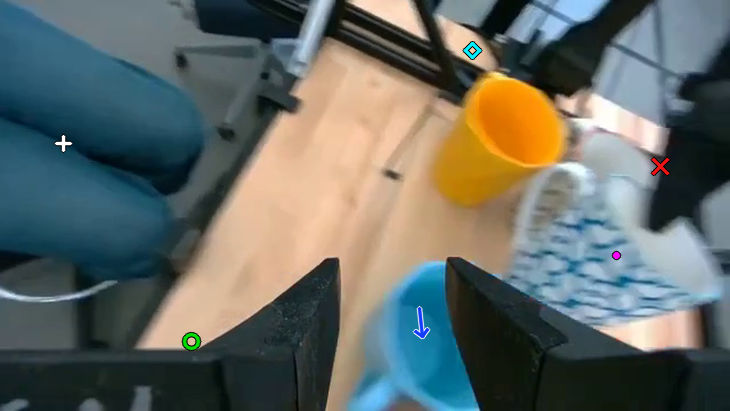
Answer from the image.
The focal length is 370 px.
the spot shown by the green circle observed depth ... 38.1 centimetres
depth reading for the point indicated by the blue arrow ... 29.7 centimetres
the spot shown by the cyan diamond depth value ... 68.1 centimetres
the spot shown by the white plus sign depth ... 56.5 centimetres
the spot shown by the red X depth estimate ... 22.4 centimetres
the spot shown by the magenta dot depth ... 20.3 centimetres
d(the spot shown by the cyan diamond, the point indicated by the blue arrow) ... 57.4 centimetres
